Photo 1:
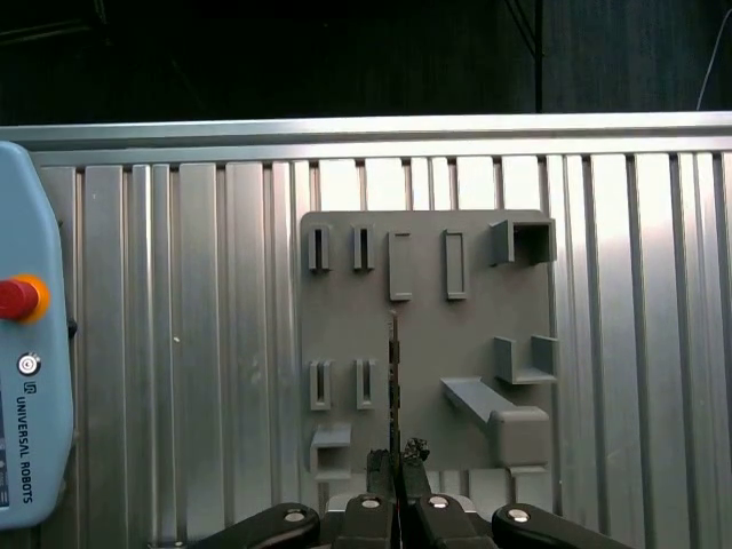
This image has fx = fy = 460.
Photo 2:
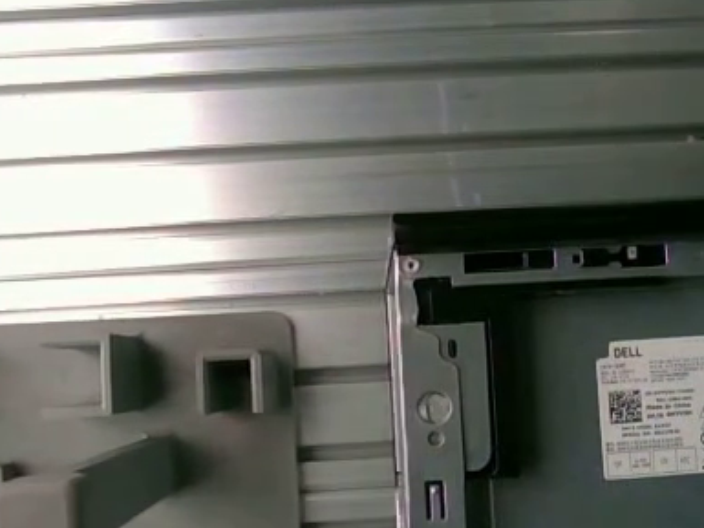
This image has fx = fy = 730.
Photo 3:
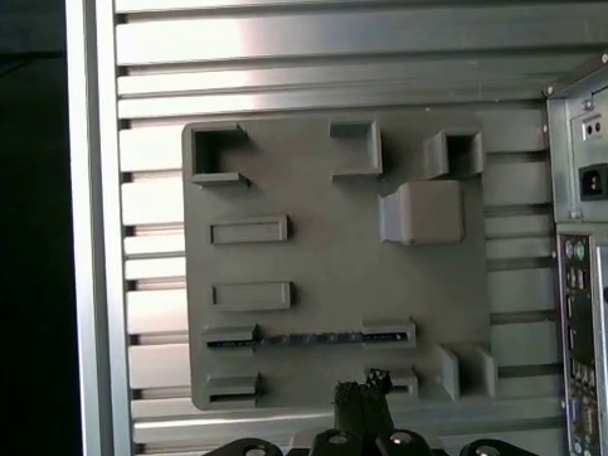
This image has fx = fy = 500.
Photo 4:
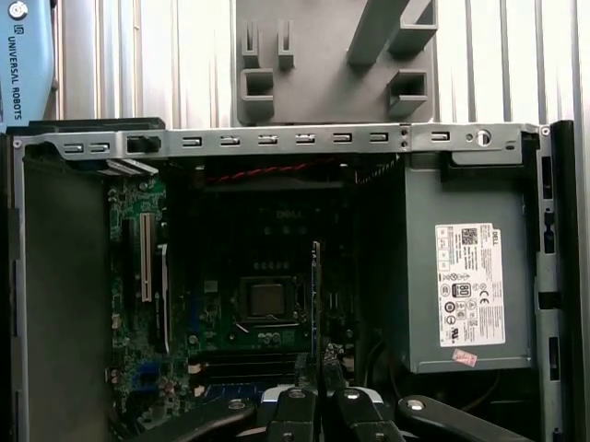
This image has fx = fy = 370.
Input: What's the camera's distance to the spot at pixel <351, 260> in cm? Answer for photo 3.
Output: About 36 centimeters
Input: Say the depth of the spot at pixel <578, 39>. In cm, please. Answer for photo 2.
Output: About 39 centimeters
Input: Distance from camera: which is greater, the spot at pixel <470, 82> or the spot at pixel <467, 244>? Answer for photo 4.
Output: The spot at pixel <470, 82>
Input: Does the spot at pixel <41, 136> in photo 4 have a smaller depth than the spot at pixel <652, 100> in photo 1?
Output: Yes
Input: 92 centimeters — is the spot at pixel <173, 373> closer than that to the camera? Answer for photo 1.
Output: Yes
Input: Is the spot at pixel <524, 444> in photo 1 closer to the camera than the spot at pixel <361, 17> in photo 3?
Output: Yes
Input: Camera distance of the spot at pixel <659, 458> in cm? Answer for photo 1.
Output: About 38 centimeters
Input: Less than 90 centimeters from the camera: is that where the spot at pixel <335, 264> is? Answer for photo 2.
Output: Yes
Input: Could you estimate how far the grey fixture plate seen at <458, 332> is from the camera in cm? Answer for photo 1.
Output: About 38 centimeters
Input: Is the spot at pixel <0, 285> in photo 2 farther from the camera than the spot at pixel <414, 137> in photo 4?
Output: Yes
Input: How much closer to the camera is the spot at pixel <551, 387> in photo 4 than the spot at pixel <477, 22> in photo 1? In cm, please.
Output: 102 centimeters
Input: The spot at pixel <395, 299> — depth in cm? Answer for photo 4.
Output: About 26 centimeters
